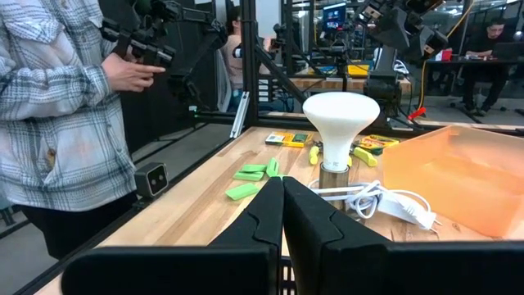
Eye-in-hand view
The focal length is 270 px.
To bring the tool in line with the green eraser block at [246, 189], nudge it left.
To line up with the white domed lamp at [341, 113], the gripper must shift right.
For the fingertips to be even with the white domed lamp at [341, 113], the arm must advance 21 cm.
The depth at the green eraser block at [246, 189] is 45 cm.
